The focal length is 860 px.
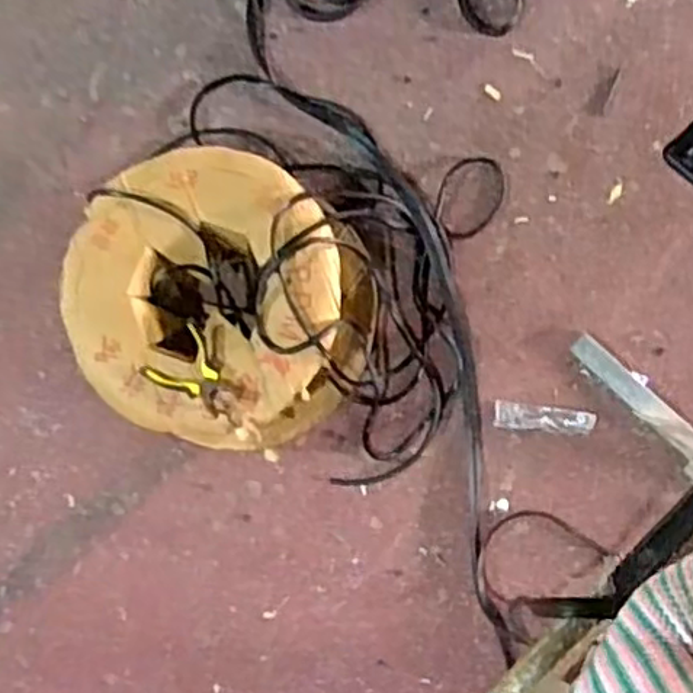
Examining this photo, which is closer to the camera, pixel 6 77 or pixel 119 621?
pixel 119 621

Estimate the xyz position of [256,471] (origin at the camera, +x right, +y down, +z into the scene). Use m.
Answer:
(-0.154, 0.231, 1.590)

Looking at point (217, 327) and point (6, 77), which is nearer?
point (217, 327)

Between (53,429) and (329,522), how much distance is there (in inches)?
22.76

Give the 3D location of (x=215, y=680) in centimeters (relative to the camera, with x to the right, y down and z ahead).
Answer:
(-22.4, 58.7, 150.8)

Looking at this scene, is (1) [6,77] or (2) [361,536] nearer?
(2) [361,536]

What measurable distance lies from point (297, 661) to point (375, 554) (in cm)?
23.0

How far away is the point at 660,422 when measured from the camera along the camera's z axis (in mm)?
1392

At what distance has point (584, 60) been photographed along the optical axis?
5.273ft

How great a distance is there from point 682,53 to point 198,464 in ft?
3.749

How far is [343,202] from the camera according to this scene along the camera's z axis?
5.478 ft

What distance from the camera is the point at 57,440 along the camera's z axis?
1733mm

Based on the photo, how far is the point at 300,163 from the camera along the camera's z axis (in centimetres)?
172.0

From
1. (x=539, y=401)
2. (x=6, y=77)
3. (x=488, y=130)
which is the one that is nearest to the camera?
(x=539, y=401)

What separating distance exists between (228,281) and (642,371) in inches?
29.14

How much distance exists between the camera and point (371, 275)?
5.220 ft

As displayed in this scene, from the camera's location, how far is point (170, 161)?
1.600 metres

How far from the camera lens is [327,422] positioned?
155.7 centimetres

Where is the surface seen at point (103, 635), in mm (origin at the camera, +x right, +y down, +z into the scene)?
(-429, 529, 1609)

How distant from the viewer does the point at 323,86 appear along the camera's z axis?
5.764ft

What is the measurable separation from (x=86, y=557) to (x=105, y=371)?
374 mm

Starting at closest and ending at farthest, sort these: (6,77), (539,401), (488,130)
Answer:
(539,401) → (488,130) → (6,77)

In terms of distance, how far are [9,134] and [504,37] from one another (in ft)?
3.247
